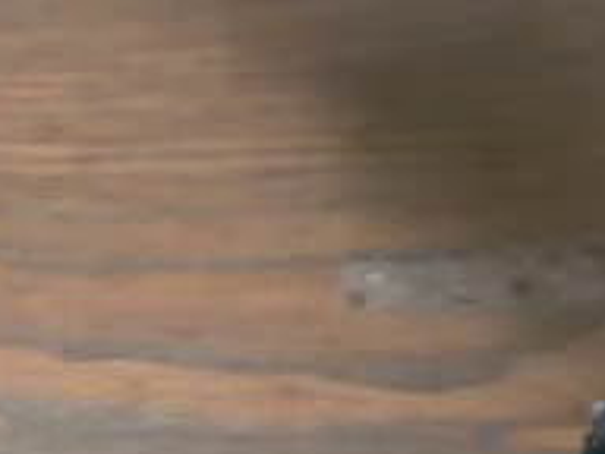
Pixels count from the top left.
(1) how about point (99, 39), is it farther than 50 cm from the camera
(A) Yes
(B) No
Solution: (B)
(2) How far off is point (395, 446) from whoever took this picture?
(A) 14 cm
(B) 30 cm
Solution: (B)
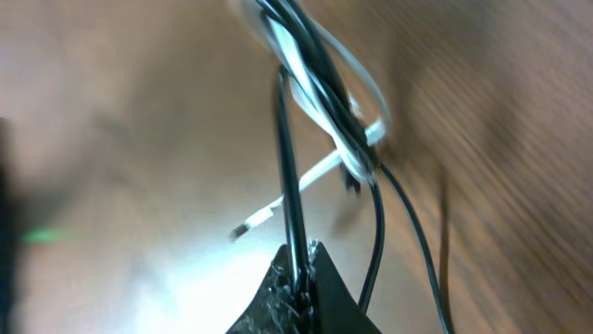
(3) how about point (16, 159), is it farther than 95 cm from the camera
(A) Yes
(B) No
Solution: (B)
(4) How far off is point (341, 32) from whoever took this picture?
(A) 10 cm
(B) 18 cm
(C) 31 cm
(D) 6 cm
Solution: (C)
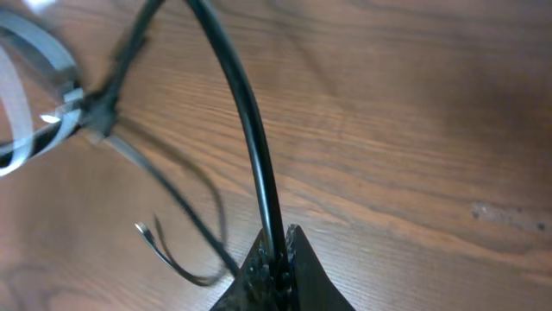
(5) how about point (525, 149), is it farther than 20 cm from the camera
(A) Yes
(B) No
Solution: (A)
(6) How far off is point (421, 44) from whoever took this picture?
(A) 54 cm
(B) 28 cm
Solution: (B)
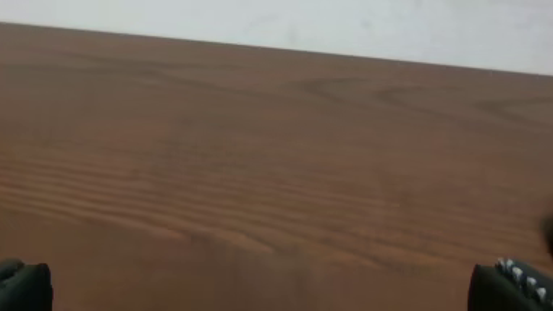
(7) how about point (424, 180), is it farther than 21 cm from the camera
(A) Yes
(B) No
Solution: (A)
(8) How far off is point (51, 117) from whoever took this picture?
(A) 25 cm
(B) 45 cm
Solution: (B)
